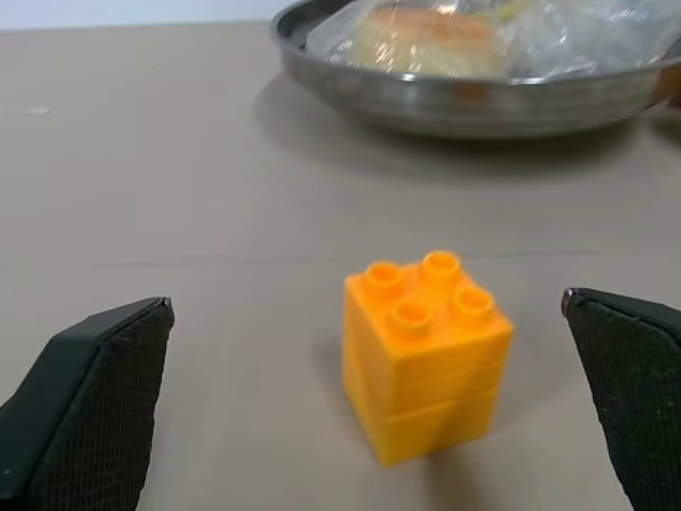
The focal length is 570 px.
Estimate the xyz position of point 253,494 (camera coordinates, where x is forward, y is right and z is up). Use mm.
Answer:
(130, -20, -56)

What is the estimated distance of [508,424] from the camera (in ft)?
0.490

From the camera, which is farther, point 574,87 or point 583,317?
point 574,87

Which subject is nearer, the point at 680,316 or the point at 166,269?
the point at 680,316

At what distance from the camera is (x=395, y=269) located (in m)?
0.139

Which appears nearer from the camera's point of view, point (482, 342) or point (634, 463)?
point (634, 463)

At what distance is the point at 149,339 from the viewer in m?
0.088

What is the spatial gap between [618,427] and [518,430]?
0.065 metres

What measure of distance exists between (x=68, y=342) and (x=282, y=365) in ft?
0.317

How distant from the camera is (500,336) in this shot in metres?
0.127

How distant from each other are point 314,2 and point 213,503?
1.007 feet

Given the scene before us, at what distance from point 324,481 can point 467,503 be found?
34 mm

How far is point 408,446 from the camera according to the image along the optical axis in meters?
0.138

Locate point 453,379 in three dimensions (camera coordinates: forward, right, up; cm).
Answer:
(13.0, 2.6, -2.8)

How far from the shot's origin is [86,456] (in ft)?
0.212

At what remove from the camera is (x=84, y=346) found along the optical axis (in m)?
0.072

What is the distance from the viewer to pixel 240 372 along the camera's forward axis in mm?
162

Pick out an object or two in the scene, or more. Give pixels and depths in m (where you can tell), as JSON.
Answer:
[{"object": "steel plate", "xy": [495, 97]}, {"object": "yellow-orange cube", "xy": [424, 355], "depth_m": 0.123}]
